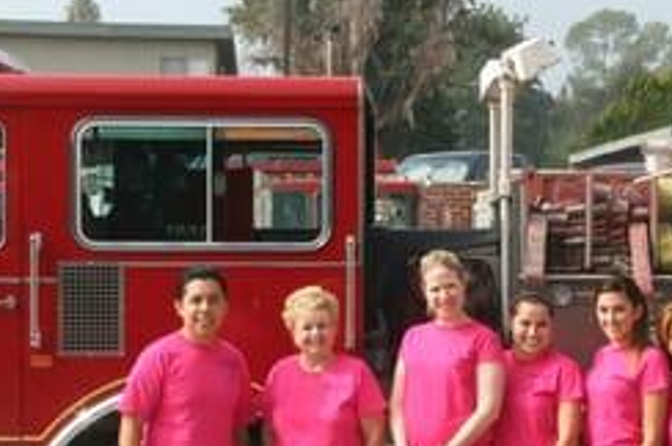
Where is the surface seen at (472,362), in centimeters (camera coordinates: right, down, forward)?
(49, 50, 670)

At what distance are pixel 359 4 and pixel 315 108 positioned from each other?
42.2 metres

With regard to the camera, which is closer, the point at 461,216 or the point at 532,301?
the point at 532,301

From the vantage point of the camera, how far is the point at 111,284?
7.81m

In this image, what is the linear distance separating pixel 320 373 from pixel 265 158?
131 centimetres

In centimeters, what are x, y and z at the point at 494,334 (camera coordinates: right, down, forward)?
(58, 41, 683)

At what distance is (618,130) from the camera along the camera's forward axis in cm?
5864

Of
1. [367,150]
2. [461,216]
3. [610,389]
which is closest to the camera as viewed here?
[610,389]

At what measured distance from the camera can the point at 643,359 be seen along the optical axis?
6.72m

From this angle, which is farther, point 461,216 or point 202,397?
point 461,216

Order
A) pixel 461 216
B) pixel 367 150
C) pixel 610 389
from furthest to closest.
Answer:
pixel 461 216
pixel 367 150
pixel 610 389

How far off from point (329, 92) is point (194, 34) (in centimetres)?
3408

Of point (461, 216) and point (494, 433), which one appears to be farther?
point (461, 216)

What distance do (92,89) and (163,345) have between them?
4.90 feet

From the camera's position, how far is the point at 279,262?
25.5 feet

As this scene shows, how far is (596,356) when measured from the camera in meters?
7.30

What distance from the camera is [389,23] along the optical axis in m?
51.4

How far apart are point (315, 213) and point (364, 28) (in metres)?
41.7

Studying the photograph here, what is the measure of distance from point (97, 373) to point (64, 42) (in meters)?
31.3

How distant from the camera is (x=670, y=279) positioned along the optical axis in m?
7.71

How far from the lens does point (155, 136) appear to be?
25.7ft

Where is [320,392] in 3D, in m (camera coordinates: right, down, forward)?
(-0.05, 0.62, 6.78)

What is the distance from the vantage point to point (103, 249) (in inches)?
307
